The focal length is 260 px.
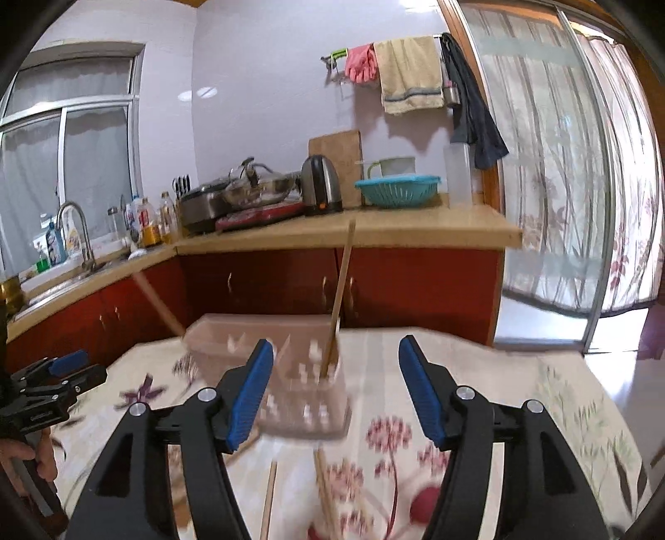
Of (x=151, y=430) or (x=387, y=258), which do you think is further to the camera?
(x=387, y=258)

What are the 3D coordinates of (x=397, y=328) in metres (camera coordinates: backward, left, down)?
(-0.596, -0.150, 0.117)

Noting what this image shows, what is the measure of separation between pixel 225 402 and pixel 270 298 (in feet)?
2.265

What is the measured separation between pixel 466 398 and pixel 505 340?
4.684 ft

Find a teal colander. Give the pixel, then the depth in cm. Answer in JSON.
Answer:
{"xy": [397, 189], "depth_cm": 75.0}

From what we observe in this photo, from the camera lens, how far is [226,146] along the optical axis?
1.305 m

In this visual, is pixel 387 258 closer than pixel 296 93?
Yes

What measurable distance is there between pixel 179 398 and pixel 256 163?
1.254 metres

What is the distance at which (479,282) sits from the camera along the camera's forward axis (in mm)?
469

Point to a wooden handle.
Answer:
(339, 299)

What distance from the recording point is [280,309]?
743 millimetres

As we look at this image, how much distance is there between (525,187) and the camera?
88.2 centimetres

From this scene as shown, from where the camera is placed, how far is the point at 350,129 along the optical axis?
3.238 ft

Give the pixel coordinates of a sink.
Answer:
[61, 288]

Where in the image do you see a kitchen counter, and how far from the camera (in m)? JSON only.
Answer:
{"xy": [374, 233], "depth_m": 0.517}

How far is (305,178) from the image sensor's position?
2.857ft

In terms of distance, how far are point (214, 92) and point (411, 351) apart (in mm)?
1869

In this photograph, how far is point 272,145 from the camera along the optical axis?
3.851 feet

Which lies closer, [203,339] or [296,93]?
[203,339]

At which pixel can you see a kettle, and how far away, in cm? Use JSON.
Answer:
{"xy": [320, 191], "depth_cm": 85.9}

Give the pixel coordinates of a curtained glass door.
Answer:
(561, 187)

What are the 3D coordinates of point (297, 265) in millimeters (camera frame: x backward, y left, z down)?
(-655, 98, -38)

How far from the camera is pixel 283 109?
3.518 feet
